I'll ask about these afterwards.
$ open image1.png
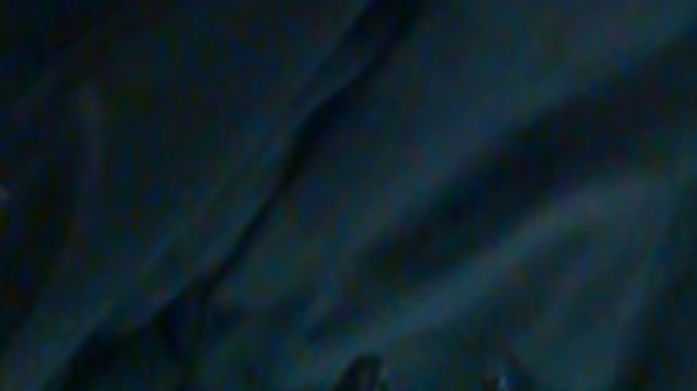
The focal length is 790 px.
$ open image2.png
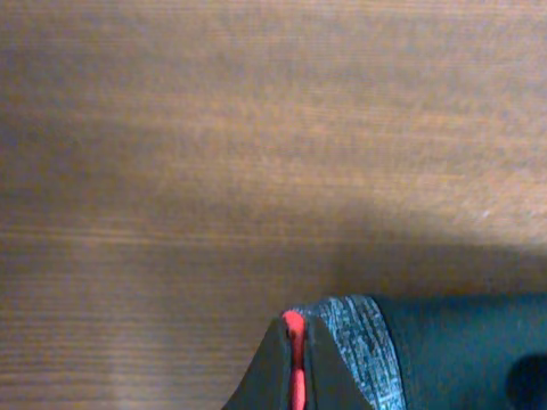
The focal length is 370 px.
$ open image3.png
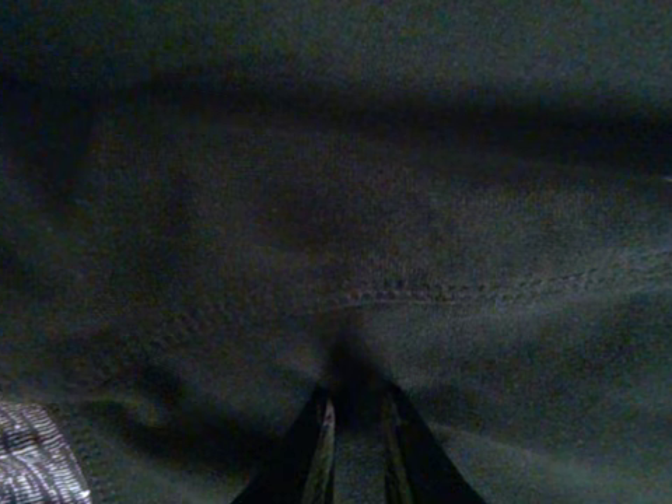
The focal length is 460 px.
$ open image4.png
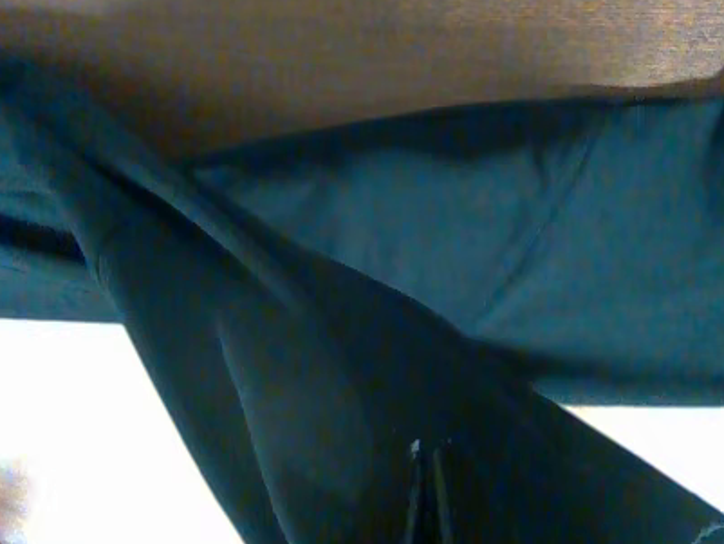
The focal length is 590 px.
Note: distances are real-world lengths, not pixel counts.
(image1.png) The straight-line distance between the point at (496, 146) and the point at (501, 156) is 3 mm.
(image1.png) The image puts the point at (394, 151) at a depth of 209 mm.
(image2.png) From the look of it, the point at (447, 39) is 180 mm from the camera.
